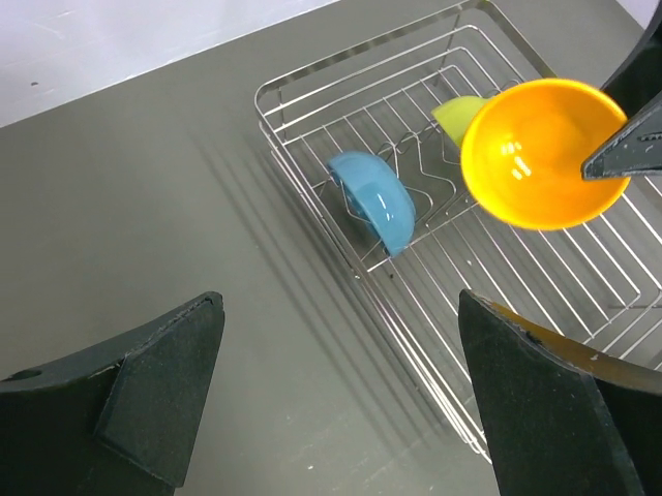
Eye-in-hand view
[request] Which half of the photo would you search to find the part of the rack at [584, 281], right or left?
[reply] right
[request] After a vertical flip of this frame, where would the rack at [584, 281] appear: right or left?
[reply] right
